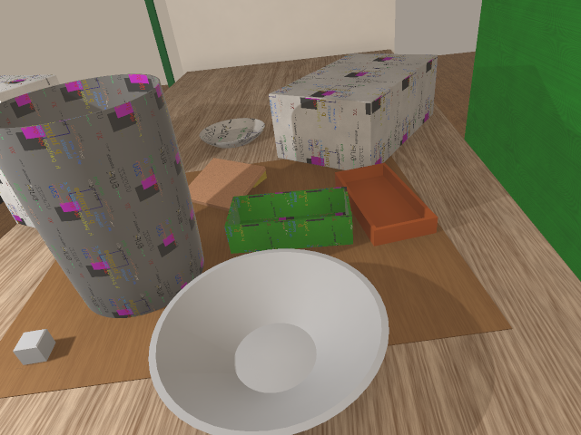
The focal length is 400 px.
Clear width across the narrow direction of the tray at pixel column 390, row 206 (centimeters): 6 centimetres
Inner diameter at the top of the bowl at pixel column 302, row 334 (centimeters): 16 centimetres
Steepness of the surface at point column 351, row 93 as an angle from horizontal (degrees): 0 degrees
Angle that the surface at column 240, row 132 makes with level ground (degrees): 1 degree
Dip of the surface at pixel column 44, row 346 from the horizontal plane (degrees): 90 degrees
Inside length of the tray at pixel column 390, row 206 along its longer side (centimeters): 13 centimetres
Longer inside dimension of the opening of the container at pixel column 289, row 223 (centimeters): 13 centimetres
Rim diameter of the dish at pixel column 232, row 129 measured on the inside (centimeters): 12 centimetres
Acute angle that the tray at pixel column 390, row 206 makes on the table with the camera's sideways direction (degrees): 79 degrees
